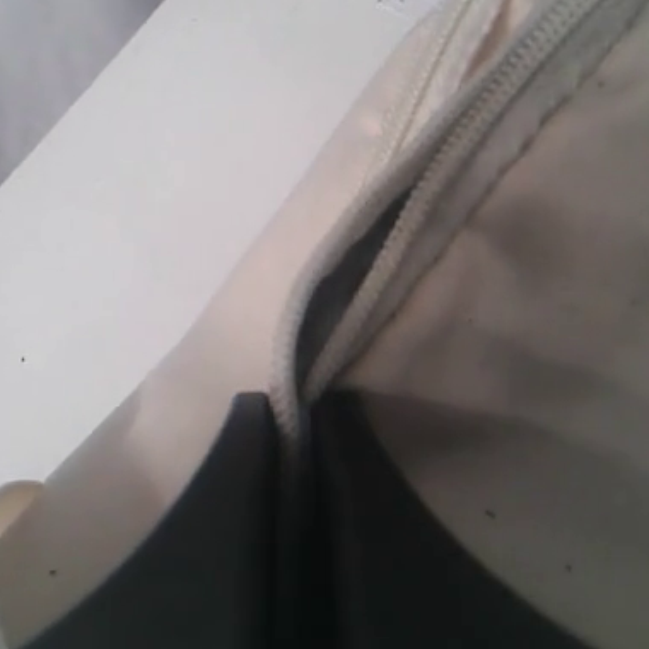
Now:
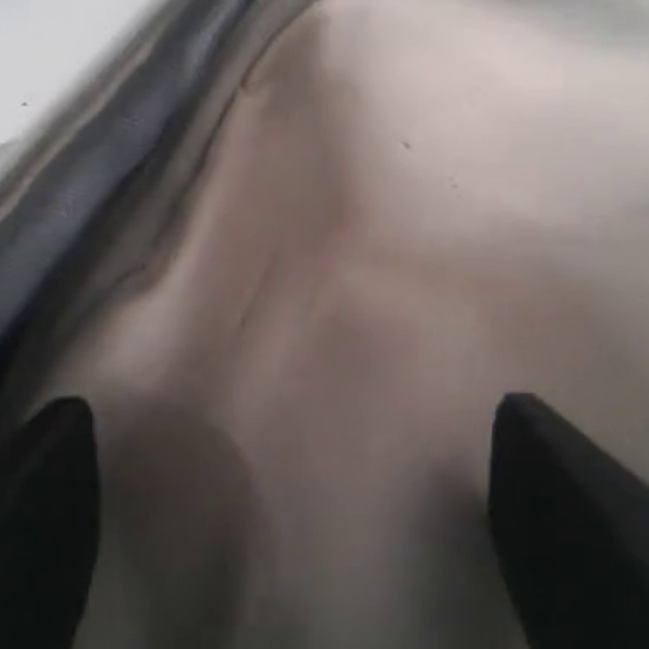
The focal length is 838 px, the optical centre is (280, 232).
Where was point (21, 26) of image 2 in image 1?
[1, 264]
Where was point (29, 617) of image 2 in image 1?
on the gripper
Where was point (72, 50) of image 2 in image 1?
[56, 272]
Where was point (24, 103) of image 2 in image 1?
[24, 354]
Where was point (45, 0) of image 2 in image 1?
[17, 225]
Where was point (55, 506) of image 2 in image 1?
on the gripper
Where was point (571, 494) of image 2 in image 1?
on the gripper
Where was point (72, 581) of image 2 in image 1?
on the gripper
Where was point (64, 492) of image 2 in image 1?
on the gripper
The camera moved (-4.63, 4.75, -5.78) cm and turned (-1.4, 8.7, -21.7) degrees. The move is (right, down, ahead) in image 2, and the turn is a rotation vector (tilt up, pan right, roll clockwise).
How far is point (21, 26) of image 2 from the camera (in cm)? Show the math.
In image 1: (1, 264)
Lens distortion: small
Without the rotation = (1, 264) rotated by (1.4, -8.7, 21.7) degrees = (-134, 108)
Disparity in x = -134 - 21 = -155 px
Pixels from centre = -134 - 280 = -414 px
Depth = (focal length * move right - pixels from centre * move ahead) / disparity = (838 * (-4.63) - (-414) * (-5.78)) / (-155) = (-3879.94 - 2392.92) / (-155) = -6272.86 / (-155) = 40.5 cm
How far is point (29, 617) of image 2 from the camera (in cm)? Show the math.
In image 1: it moves with the camera, so can't triangulate
Depth ≈ 9.2 cm
